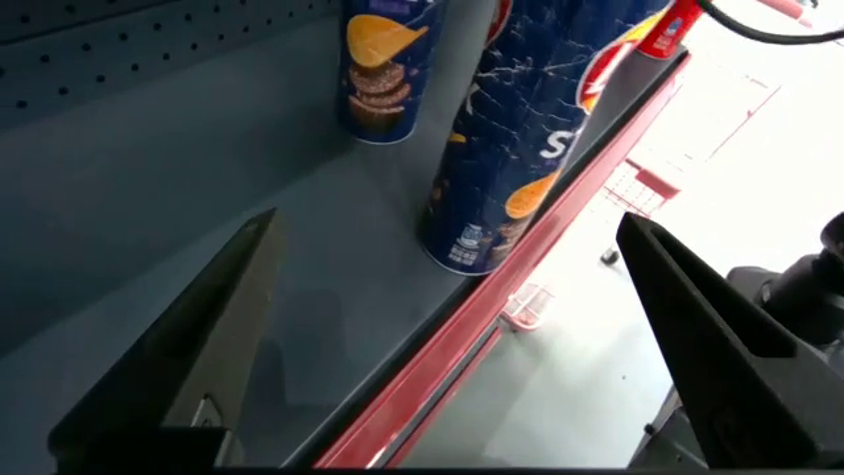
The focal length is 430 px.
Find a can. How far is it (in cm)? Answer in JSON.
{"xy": [391, 28], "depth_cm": 27.4}
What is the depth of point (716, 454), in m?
0.087
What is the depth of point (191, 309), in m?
0.087
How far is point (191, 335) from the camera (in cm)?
8.4
